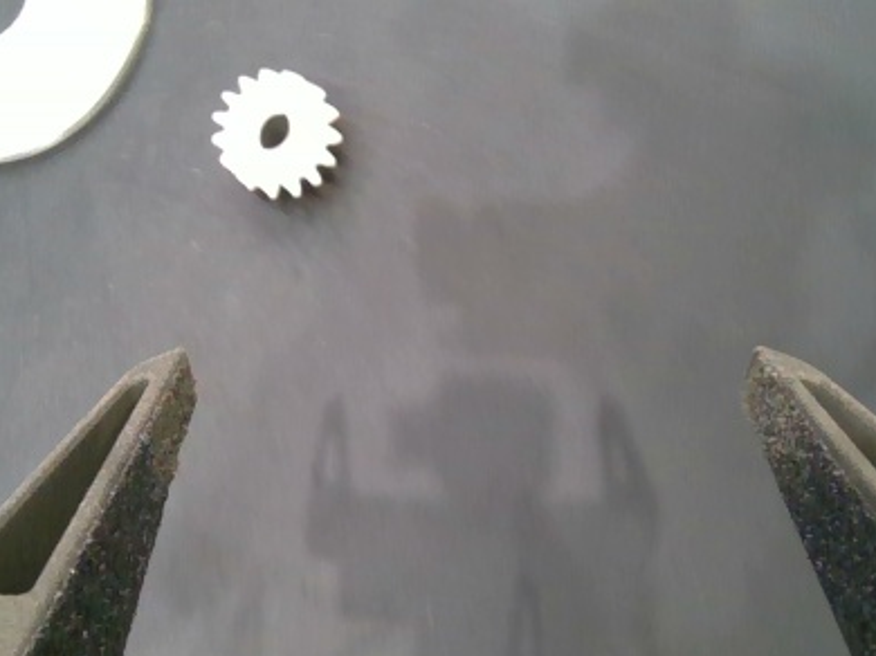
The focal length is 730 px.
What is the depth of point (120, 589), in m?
0.09
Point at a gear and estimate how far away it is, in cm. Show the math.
Pixel: (279, 135)
Opposite edges: (236, 175), (321, 91)
Size in the image = √((321 − 236)² + (175 − 91)²) = 120 px
Physical size ≈ 4.2 cm
Depth = focal length × physical size ÷ size in the image = 730 × 4.2 ÷ 120 = 25.6 cm
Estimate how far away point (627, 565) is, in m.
0.27
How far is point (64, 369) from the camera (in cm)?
29.2
